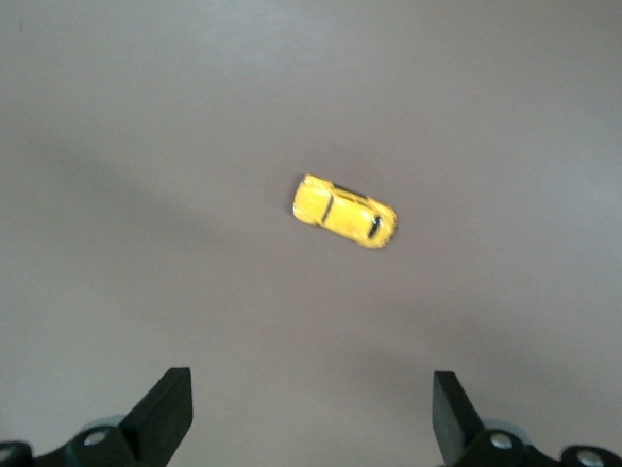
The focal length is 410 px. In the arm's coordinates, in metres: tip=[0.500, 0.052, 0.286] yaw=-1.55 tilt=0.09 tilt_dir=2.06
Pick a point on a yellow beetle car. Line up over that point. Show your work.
Yellow beetle car: pixel (351, 214)
Where the gripper would land: (351, 244)
Offset right in the image: about 0.003 m
Offset up in the image: about 0.036 m
Image right, in the arm's axes = (cos(yaw), sin(yaw)) = (cos(-1.55), sin(-1.55)) = (0.021, -1.000)
Image up, in the arm's axes = (-sin(yaw), cos(yaw)) = (1.000, 0.021)
Move = offset right * image right + offset up * image up = 0.003 * (0.021, -1.000) + 0.036 * (1.000, 0.021) = (0.036, -0.002) m
Goal = tip + move = (0.500, 0.052) + (0.036, -0.002) = (0.536, 0.050) m
Length of the move = sqrt(0.036^2 + (-0.002)^2) = 0.036 m
Lined up to begin with (within 0.02 m)? 0.036 >= 0.02, so no
